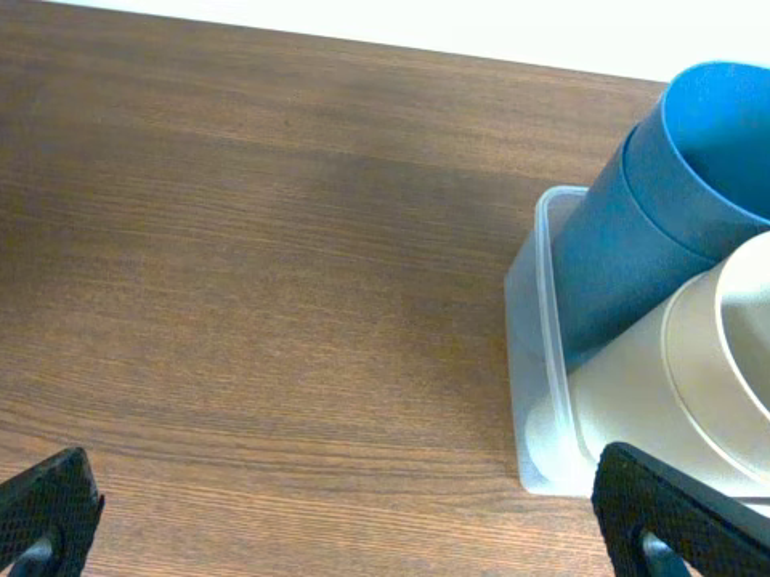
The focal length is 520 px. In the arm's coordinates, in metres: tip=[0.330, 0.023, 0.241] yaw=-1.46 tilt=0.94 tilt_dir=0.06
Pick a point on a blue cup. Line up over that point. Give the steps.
Blue cup: pixel (743, 157)
Going straight down, the gripper lands at: (321, 535)
Offset right in the image ≈ 0.208 m
Offset up in the image ≈ 0.169 m
Image right, in the arm's axes = (cos(yaw), sin(yaw)) = (cos(-1.46), sin(-1.46)) = (0.111, -0.994)
Image up, in the arm's axes = (-sin(yaw), cos(yaw)) = (0.994, 0.111)
Move = offset right × image right + offset up × image up = 0.208 × (0.111, -0.994) + 0.169 × (0.994, 0.111) = (0.191, -0.188) m
Target = tip + move = (0.330, 0.023) + (0.191, -0.188) = (0.521, -0.165) m
Length of the move = √(0.191² + (-0.188)²) = 0.268 m
Lined up before the move (within 0.02 m)? 0.268 ≥ 0.02, so no
